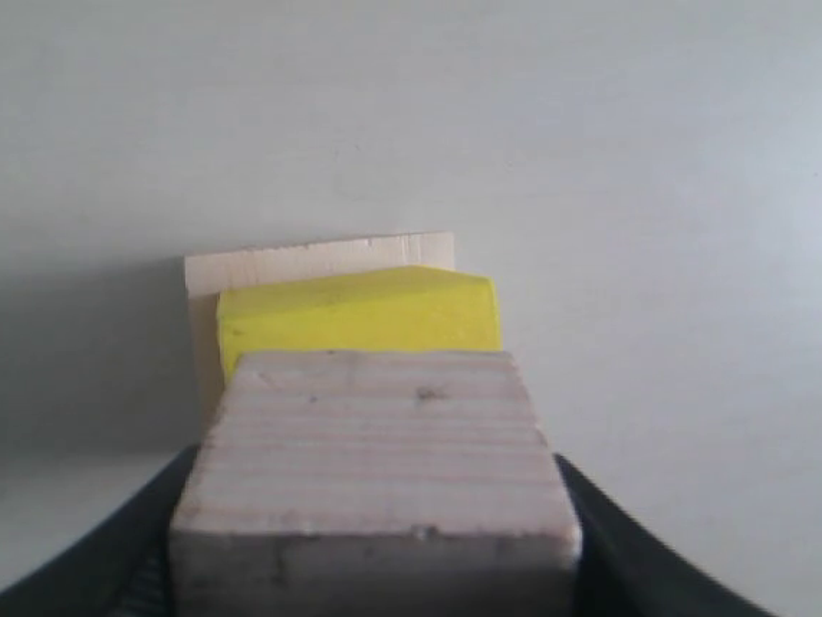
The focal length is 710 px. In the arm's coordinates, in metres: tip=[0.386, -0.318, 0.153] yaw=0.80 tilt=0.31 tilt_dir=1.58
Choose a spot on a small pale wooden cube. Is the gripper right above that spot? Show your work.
Small pale wooden cube: pixel (378, 532)
Going straight down, the gripper lands at: (285, 332)
Offset right in the image ≈ -0.010 m (as if seen from straight overhead; perspective puts the point's pixel right of the landing spot)
Offset up in the image ≈ 0.014 m (as if seen from straight overhead; perspective puts the point's pixel below the landing spot)
Image right, in the arm's axes = (cos(yaw), sin(yaw)) = (cos(0.80), sin(0.80)) = (0.697, 0.717)
Image up, in the arm's axes = (-sin(yaw), cos(yaw)) = (-0.717, 0.697)
Move = offset right * image right + offset up * image up = -0.010 * (0.697, 0.717) + 0.014 * (-0.717, 0.697) = (-0.017, 0.003) m
Target = tip + move = (0.386, -0.318) + (-0.017, 0.003) = (0.369, -0.315) m
Distance to move = sqrt((-0.017)^2 + 0.003^2) = 0.017 m
Lined up (within 0.02 m)? 0.017 < 0.02, so yes
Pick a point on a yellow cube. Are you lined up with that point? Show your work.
Yellow cube: pixel (410, 308)
Going straight down, the gripper lands at: (285, 332)
Offset right in the image ≈ 0.013 m
Offset up in the image ≈ 0.028 m
Image right, in the arm's axes = (cos(yaw), sin(yaw)) = (cos(0.80), sin(0.80)) = (0.697, 0.717)
Image up, in the arm's axes = (-sin(yaw), cos(yaw)) = (-0.717, 0.697)
Move = offset right * image right + offset up * image up = 0.013 * (0.697, 0.717) + 0.028 * (-0.717, 0.697) = (-0.011, 0.029) m
Target = tip + move = (0.386, -0.318) + (-0.011, 0.029) = (0.375, -0.289) m
Distance to move = sqrt((-0.011)^2 + 0.029^2) = 0.031 m
Lined up (within 0.02 m)? 0.031 >= 0.02, so no
